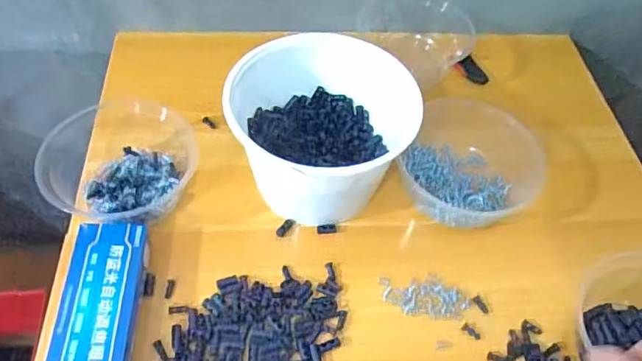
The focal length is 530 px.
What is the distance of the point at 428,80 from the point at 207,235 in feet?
1.074

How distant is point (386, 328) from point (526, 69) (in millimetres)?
386

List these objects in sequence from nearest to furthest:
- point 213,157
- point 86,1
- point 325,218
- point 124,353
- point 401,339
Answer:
point 124,353, point 401,339, point 325,218, point 213,157, point 86,1

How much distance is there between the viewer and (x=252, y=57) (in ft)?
1.562

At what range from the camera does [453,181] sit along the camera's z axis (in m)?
0.527

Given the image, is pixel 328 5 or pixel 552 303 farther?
pixel 328 5

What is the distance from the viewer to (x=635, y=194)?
21.61 inches

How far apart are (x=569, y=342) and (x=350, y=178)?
0.226 metres

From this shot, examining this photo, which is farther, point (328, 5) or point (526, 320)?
point (328, 5)

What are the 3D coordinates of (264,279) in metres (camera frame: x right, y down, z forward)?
(-0.050, 0.088, 0.466)

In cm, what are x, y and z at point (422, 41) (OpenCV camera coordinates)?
(12.5, -17.1, 65.0)

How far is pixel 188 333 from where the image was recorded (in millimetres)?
434

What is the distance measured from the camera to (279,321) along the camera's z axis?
44.3 cm

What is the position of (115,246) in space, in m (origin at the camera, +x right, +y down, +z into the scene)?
(-0.174, 0.056, 0.445)

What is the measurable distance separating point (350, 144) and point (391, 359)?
0.677ft

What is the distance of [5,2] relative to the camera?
0.648 meters

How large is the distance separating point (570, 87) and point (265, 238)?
415 mm

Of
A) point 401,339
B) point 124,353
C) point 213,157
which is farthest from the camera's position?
point 213,157

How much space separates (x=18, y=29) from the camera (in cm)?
67.5

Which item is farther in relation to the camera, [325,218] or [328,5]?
[328,5]

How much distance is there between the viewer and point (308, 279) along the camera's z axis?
18.39 inches

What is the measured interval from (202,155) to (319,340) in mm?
228

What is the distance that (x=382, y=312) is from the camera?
45.6 centimetres
